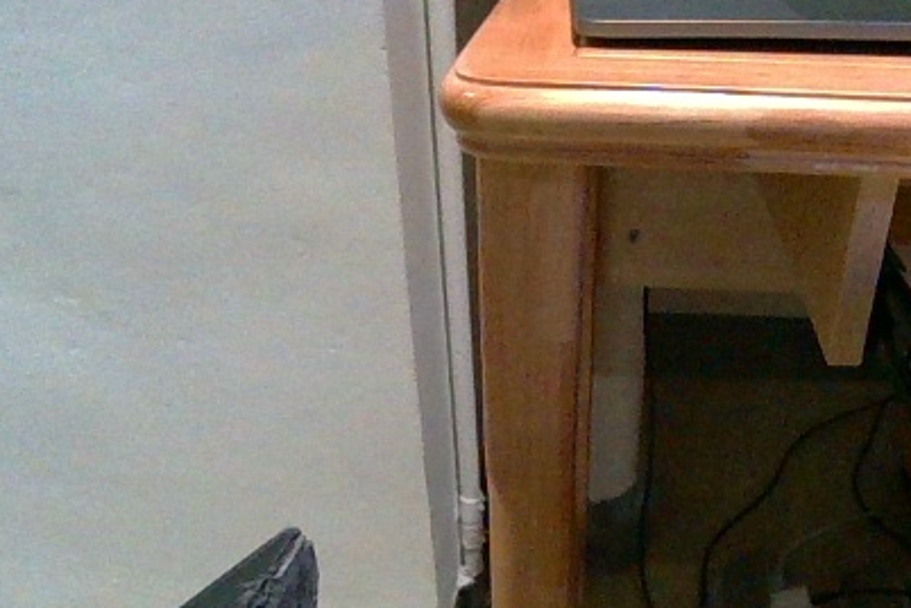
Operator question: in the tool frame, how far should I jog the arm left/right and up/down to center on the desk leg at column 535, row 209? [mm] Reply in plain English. To center the desk leg at column 535, row 209 on the tool axis, the gripper moves 28 millimetres left and 37 millimetres down.
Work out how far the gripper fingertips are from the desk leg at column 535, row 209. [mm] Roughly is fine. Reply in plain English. From the fingertips, the distance to the desk leg at column 535, row 209 comes to 229 millimetres.
